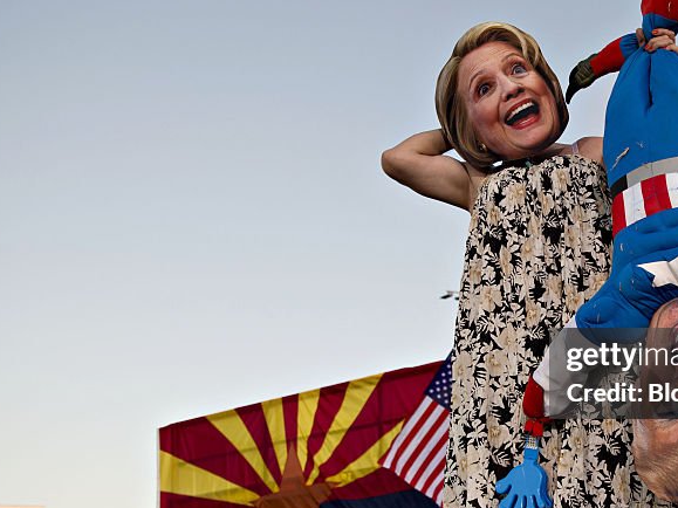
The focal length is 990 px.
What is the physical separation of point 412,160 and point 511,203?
354mm

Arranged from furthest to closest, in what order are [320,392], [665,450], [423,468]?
[320,392] → [423,468] → [665,450]

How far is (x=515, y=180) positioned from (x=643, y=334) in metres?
0.85

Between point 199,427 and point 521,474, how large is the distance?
7608mm

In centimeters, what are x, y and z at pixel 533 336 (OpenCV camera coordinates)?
(53, 23, 267)

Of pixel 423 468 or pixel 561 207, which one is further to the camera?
pixel 423 468

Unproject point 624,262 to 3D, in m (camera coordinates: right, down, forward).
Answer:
(0.65, 0.02, 2.22)

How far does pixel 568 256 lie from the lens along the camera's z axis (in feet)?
8.97

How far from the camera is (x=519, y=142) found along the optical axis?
9.31ft

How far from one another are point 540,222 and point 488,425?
600mm

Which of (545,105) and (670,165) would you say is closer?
(670,165)

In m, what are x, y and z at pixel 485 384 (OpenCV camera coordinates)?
(0.40, 0.35, 2.67)

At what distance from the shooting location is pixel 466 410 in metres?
2.68

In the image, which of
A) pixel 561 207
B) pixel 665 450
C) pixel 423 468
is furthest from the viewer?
pixel 423 468

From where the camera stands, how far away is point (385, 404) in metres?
8.79

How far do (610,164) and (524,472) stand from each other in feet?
2.57

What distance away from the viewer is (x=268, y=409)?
934cm

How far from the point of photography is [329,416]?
902 centimetres

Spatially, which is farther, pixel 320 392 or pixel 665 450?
pixel 320 392

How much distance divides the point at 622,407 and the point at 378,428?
6634mm

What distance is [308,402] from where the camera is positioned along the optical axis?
30.0 feet

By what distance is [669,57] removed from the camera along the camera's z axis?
237 cm

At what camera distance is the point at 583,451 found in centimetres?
245
